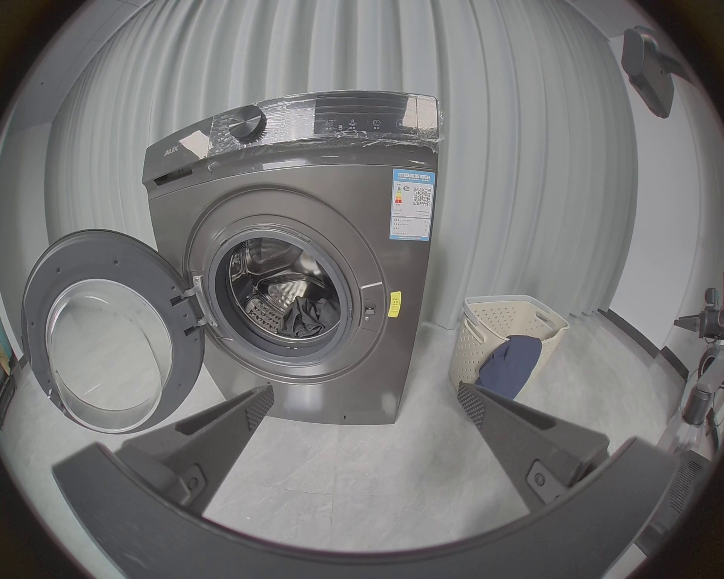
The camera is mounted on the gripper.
the drum at x=283, y=294 camera distance (millimeters):
686
pixel x=525, y=194 camera range (millimeters):
748
depth at pixel x=295, y=420 (millimeters):
568
nearest to cam (pixel x=531, y=226|pixel x=272, y=307):
pixel x=272, y=307
